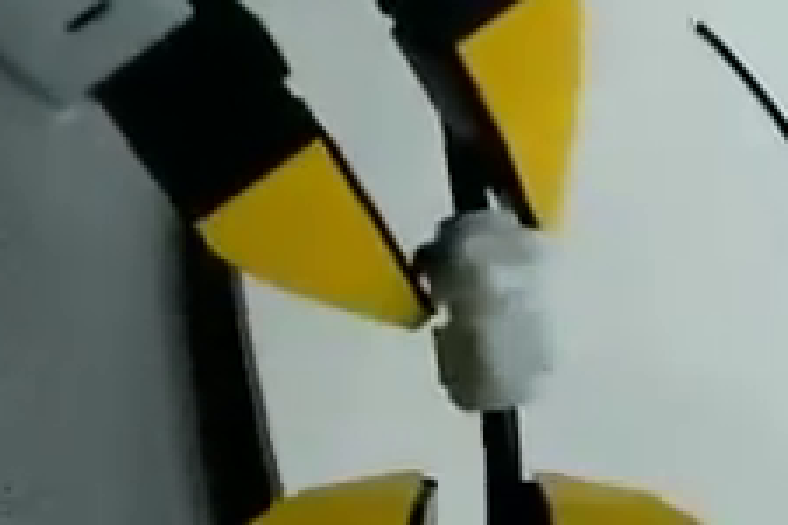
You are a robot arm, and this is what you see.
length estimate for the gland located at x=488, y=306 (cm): 3
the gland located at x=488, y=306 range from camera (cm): 11
